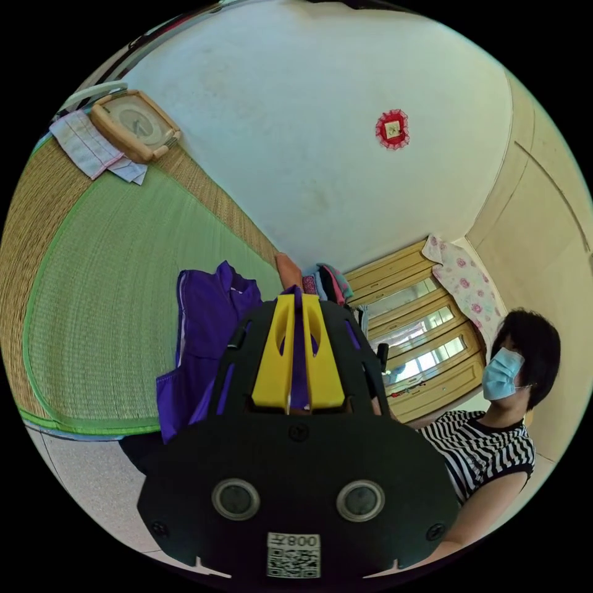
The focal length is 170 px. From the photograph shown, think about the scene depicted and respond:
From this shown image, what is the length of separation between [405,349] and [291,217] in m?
2.518

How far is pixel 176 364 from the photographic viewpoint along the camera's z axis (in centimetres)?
40.8

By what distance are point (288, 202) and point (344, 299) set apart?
4.776 feet

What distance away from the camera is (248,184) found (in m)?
1.191

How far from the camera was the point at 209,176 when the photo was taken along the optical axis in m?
1.015

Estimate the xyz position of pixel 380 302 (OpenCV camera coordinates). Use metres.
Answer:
(1.347, 0.002, 2.637)

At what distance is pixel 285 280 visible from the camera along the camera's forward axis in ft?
5.487

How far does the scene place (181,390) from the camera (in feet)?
1.177

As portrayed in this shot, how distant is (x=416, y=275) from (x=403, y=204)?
4.075 feet

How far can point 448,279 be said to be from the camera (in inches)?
82.77

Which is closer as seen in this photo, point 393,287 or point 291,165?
point 291,165

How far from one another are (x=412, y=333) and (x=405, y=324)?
18.9cm

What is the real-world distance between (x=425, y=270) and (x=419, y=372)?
163.8 centimetres

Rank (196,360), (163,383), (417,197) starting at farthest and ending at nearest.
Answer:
1. (417,197)
2. (196,360)
3. (163,383)

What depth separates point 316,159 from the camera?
1.103 metres

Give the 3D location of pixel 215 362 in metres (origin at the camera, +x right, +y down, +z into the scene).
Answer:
(-0.274, 0.200, 0.525)

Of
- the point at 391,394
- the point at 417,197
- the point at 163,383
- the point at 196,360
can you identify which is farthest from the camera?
the point at 391,394

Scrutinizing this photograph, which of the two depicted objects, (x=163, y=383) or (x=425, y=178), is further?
(x=425, y=178)

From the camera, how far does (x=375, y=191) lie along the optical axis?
1479 millimetres

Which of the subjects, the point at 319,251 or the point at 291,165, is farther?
the point at 319,251

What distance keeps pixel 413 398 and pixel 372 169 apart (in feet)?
10.002

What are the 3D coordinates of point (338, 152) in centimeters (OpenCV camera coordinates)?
(33.0, -120.2, 106.6)

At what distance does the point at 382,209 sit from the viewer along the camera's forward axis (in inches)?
67.74
